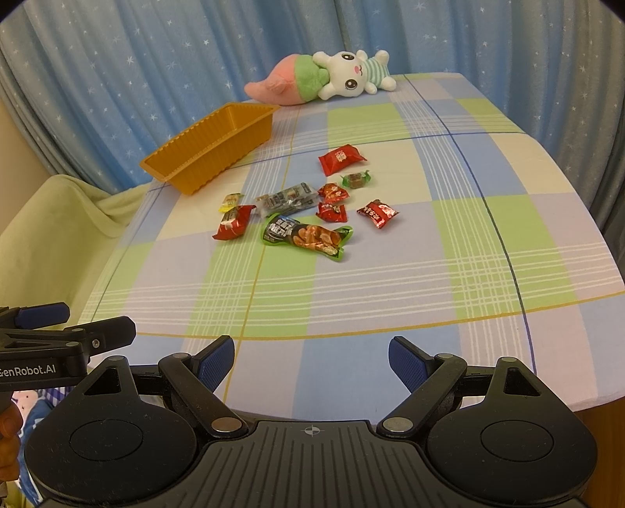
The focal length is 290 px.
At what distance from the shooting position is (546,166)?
332 millimetres

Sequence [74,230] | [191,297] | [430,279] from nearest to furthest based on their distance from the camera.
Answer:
[430,279], [191,297], [74,230]

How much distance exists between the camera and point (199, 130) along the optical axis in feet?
1.934

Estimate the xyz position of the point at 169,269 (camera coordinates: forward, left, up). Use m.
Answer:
(0.395, 0.209, 0.001)

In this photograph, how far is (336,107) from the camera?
0.590m

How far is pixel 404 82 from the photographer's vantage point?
0.622 m

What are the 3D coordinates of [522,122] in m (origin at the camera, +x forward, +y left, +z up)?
(0.731, -0.741, 0.520)

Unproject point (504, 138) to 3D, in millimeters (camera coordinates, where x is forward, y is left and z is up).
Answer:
(393, -337, 230)

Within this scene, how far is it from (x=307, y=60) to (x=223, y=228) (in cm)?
49.1

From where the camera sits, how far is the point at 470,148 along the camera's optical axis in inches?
15.58

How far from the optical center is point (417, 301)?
0.271 m

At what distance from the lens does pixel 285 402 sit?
244mm

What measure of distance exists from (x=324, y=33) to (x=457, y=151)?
551 mm

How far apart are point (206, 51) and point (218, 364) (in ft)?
3.239

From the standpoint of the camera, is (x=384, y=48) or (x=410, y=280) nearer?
(x=410, y=280)

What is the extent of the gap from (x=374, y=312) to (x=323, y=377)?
0.260 feet

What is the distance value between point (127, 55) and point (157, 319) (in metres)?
0.974

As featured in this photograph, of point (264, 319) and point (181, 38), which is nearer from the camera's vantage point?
point (264, 319)

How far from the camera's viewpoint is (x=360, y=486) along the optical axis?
4.0 centimetres

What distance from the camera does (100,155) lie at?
1.001 meters

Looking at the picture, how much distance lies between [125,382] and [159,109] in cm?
113.4

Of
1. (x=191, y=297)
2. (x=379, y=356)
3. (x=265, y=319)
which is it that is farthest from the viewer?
(x=191, y=297)

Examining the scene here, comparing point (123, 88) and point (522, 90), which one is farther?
point (123, 88)
